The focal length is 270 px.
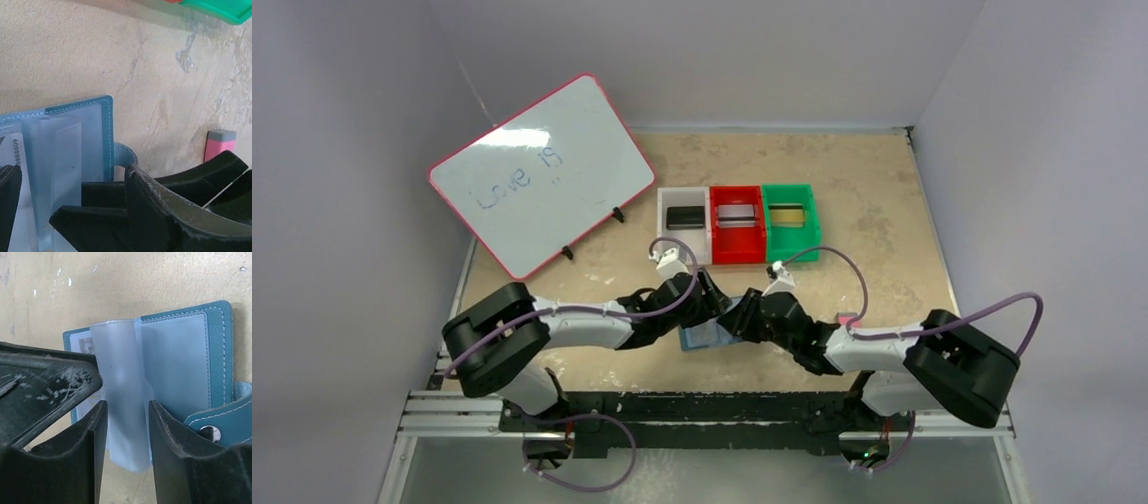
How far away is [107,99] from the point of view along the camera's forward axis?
0.692 feet

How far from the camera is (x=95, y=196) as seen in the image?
0.189 meters

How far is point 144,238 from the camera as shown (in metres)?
0.103

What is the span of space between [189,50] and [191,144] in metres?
0.112

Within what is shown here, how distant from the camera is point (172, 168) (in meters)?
0.315

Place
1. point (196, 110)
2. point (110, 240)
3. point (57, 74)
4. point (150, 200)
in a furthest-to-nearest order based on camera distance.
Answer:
point (196, 110), point (57, 74), point (110, 240), point (150, 200)

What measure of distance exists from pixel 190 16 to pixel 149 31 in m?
0.071

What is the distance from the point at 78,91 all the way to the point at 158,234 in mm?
128

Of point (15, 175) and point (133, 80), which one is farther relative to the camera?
point (133, 80)

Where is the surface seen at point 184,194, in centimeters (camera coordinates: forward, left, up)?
(18.9, -3.8, -4.6)

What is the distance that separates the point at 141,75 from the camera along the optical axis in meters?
0.244

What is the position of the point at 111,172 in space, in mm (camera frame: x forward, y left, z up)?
(227, 13, -39)

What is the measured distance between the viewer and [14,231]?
0.152 meters

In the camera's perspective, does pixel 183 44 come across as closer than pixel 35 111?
No

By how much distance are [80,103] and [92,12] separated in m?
0.064

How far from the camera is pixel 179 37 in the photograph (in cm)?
27.8

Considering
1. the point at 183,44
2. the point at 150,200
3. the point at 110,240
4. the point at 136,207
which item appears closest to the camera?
the point at 150,200

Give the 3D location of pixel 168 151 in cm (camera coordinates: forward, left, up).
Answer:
(30.2, -4.4, -2.8)

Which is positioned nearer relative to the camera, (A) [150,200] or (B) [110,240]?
(A) [150,200]

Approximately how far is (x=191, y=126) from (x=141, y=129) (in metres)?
0.097

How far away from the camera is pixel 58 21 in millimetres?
168

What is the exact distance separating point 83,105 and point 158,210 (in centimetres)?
12.2

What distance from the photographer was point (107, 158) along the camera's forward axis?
0.220 m
